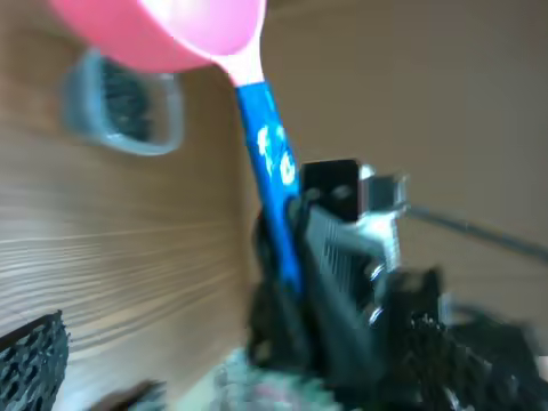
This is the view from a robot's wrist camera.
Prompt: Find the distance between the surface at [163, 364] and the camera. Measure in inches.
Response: 21.8 inches

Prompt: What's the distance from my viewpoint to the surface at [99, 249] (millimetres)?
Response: 449 millimetres

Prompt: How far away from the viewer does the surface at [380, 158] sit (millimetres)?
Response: 801 millimetres

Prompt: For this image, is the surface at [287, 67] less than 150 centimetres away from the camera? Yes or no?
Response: yes

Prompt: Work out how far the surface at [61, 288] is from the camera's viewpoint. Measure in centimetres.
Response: 39.1 centimetres

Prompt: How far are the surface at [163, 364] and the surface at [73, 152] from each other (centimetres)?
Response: 34.2 centimetres

